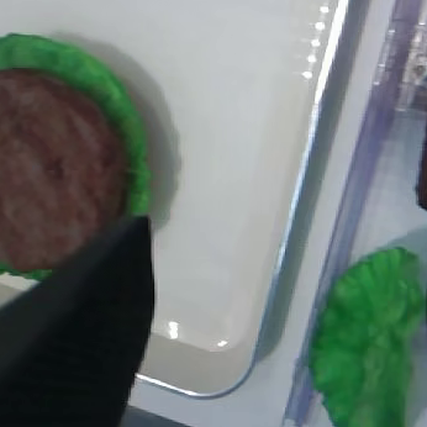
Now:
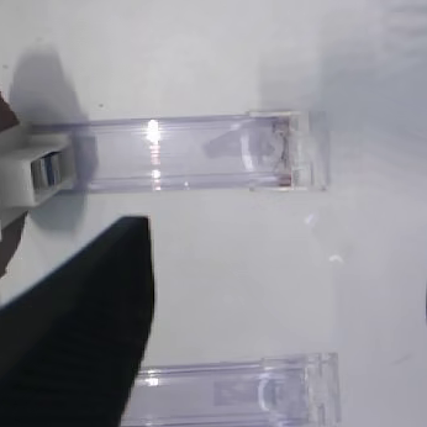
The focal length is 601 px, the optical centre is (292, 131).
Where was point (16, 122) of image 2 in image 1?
out of view
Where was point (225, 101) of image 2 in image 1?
out of view
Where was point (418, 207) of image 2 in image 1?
out of view
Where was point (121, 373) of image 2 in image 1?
on the gripper
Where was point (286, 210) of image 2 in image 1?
out of view
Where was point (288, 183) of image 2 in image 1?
out of view
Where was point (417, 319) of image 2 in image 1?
out of view
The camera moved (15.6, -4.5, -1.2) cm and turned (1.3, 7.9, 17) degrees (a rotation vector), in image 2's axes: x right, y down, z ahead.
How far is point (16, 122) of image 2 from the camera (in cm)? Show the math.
In image 1: out of view, so can't triangulate
Estimated depth ≈ 26.9 cm
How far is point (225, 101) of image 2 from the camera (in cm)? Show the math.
In image 1: out of view, so can't triangulate
Estimated depth ≈ 28.0 cm
